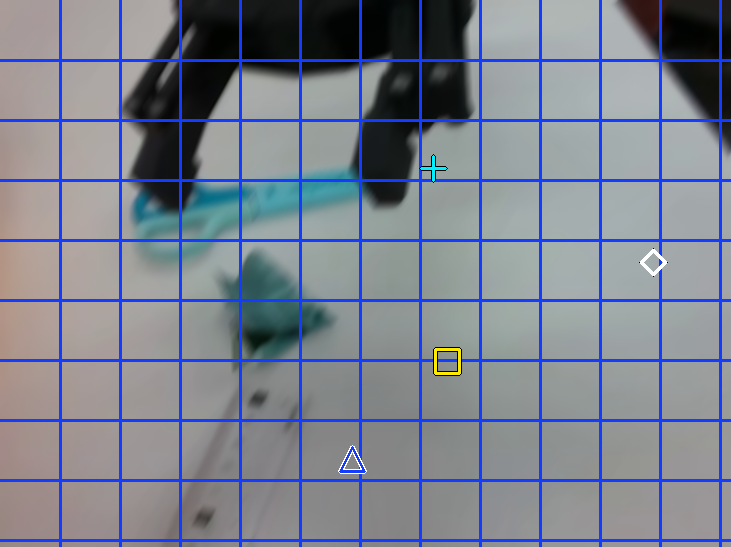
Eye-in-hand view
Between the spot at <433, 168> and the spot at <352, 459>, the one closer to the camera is the spot at <352, 459>.
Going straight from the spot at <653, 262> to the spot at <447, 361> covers four inches.
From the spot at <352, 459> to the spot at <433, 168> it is six inches.
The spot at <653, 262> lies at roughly fourteen inches from the camera.
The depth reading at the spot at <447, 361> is thirteen inches.
